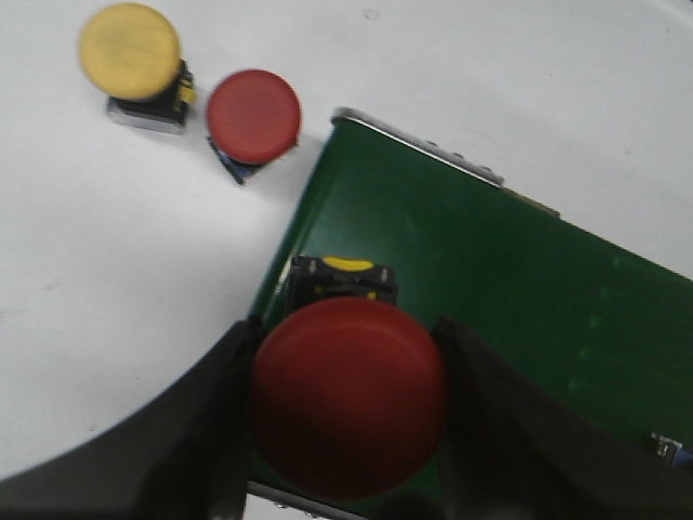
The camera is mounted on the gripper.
The range from the camera to the yellow button near [128, 42] is 8 inches.
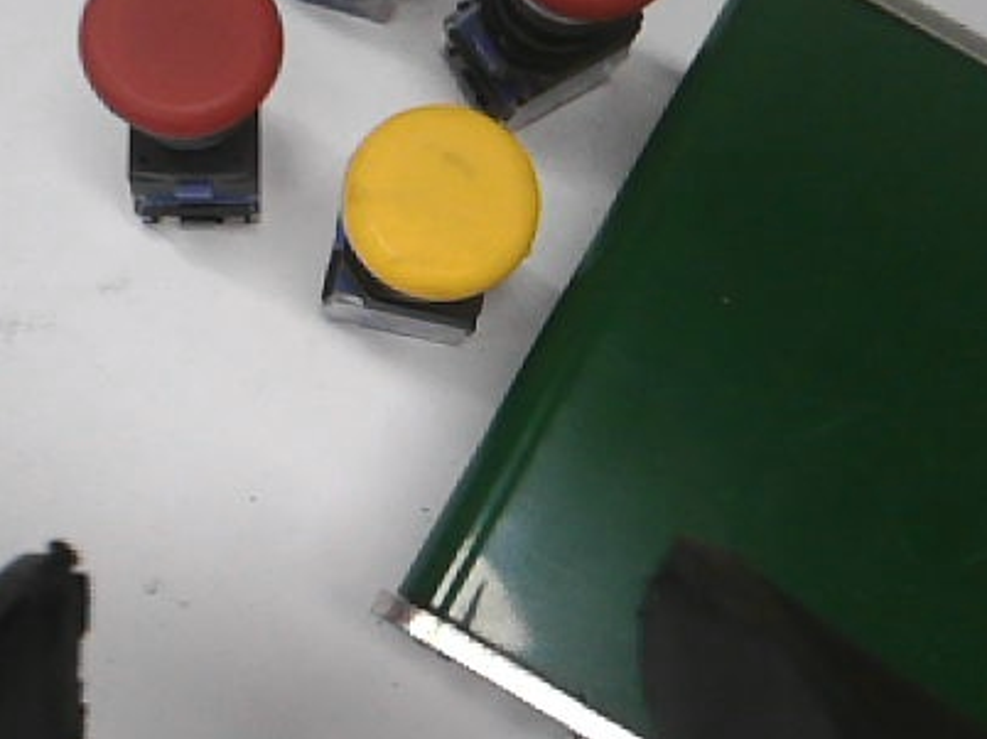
The range from the camera to the large red button near [182, 33] is 9 inches.
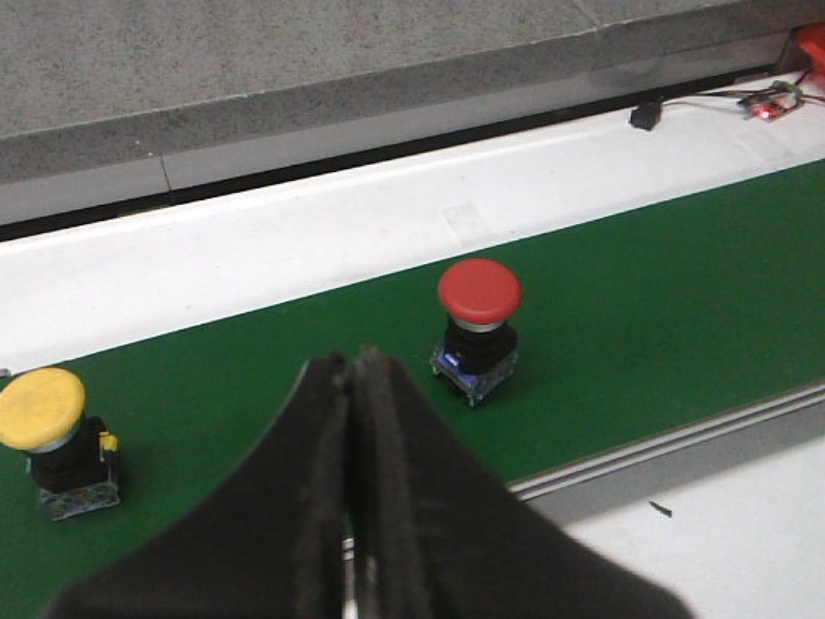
The range from the camera to the large red button near [480, 290] is 14 inches.
